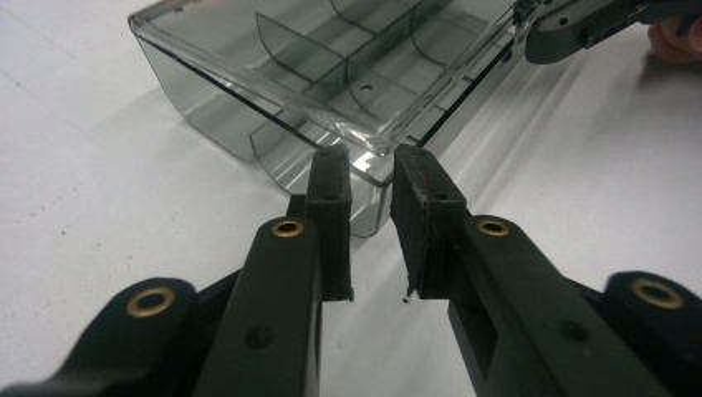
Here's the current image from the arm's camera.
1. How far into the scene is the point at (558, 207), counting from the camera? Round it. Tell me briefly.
Somewhere near 0.16 metres.
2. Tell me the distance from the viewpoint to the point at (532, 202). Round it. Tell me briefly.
0.16 metres from the camera.
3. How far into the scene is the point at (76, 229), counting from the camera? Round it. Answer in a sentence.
Its depth is about 0.14 metres.
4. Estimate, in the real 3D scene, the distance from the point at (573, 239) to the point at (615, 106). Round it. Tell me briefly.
Somewhere around 0.10 metres.
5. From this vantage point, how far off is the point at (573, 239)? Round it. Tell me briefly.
Roughly 0.15 metres.
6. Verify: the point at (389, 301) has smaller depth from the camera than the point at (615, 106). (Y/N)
Y
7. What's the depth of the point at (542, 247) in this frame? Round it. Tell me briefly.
Close to 0.15 metres.
